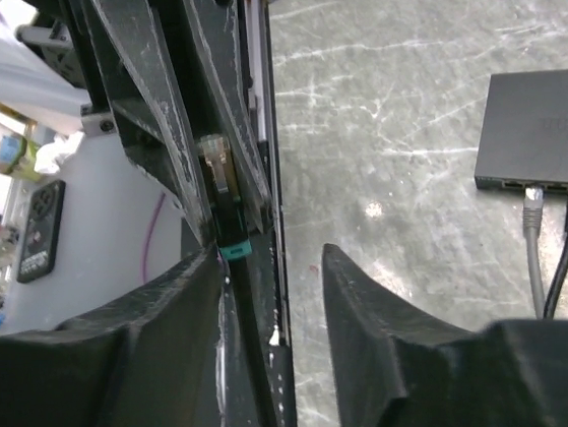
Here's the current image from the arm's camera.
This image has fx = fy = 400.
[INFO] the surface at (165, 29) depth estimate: 13.3 centimeters.
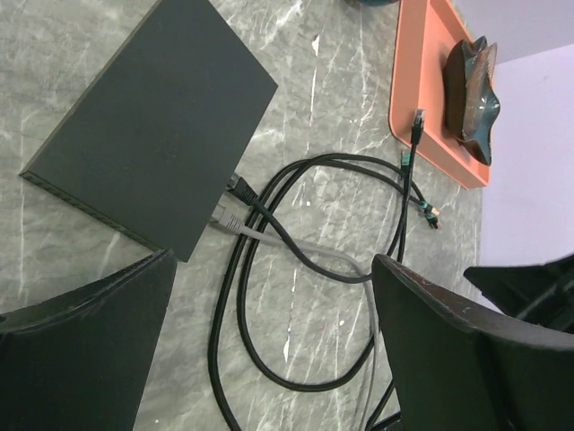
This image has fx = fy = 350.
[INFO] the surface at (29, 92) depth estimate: 18.5 centimeters.
